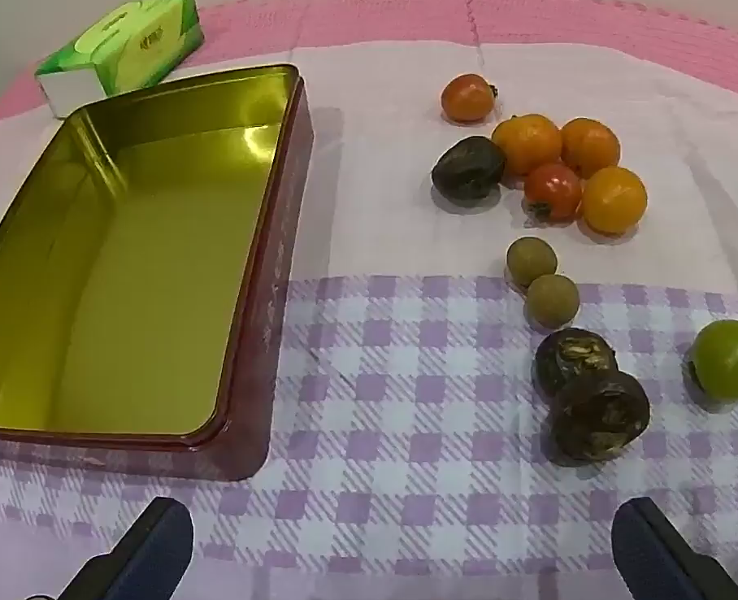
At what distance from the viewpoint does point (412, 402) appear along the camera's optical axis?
8.27 inches

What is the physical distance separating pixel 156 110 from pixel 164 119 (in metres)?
0.01

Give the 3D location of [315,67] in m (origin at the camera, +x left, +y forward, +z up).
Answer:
(0.044, 0.373, 0.188)

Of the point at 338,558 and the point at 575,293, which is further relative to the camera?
the point at 575,293

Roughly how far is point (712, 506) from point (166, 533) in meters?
0.21

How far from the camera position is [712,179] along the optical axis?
0.893ft

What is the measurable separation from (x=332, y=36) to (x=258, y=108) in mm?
145

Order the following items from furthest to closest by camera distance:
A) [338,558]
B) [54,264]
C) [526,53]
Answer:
[526,53]
[54,264]
[338,558]

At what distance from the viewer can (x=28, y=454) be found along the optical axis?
19.1 centimetres

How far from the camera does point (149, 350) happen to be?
23.8cm

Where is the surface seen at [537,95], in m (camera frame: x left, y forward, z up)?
(-0.119, 0.329, 0.151)

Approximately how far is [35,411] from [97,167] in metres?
0.19

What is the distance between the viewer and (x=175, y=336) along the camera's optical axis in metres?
0.24

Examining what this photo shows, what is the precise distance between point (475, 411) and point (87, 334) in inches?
8.23

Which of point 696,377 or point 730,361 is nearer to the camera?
point 730,361

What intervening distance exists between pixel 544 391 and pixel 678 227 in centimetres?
14.5

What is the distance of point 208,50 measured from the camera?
425 mm

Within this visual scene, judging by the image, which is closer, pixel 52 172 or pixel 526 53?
pixel 52 172

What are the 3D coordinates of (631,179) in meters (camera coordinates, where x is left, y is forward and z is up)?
(-0.137, 0.236, 0.067)

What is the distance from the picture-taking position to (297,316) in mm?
241

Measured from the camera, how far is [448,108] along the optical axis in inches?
12.06

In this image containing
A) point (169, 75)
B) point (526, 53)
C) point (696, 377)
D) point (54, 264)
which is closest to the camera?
point (696, 377)

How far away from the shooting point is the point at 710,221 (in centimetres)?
25.4
